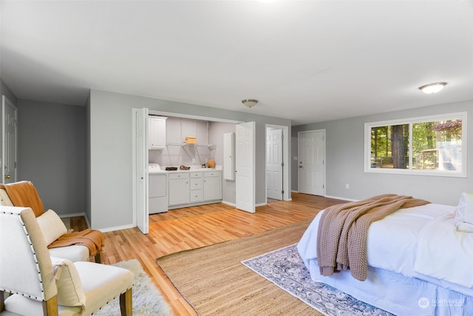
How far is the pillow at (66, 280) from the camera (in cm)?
124.4
